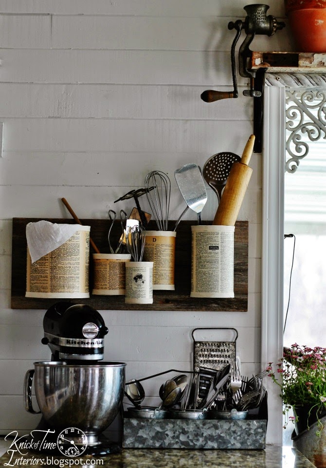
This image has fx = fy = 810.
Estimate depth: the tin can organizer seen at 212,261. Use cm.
202 cm
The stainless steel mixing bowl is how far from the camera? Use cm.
186 cm
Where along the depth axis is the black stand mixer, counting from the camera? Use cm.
186 cm
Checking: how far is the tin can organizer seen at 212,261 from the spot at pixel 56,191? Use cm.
46 cm
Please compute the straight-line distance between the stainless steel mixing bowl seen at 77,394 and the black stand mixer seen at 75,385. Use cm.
2 cm
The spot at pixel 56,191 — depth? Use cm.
214 cm
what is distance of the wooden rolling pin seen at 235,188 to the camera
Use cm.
203 cm
